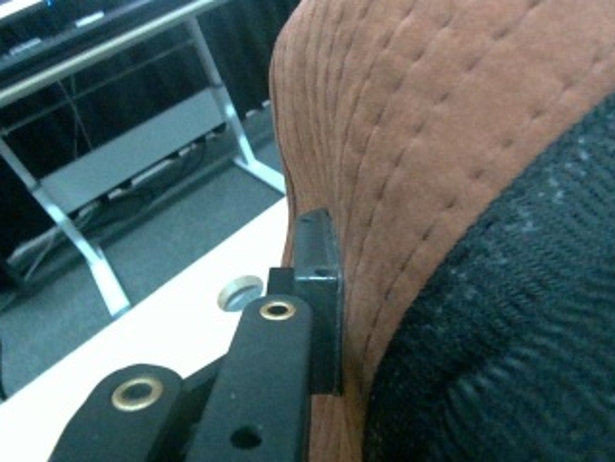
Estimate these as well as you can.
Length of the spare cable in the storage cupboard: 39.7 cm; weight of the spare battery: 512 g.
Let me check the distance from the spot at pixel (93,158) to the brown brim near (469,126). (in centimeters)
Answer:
169cm
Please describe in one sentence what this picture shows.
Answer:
The picture shows a close-up view of a brown, stitched fabric item beside dark textured material, with black gripper parts in the foreground, a white tabletop beneath, and a desk with pale legs standing on a grey floor in the background.
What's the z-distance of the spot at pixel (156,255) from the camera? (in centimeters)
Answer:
158cm
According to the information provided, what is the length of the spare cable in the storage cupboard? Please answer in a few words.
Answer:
39.7 cm
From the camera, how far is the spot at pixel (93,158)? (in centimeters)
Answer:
152cm
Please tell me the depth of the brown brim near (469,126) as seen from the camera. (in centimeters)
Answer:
6cm
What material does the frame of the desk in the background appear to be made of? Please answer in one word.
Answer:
Metal
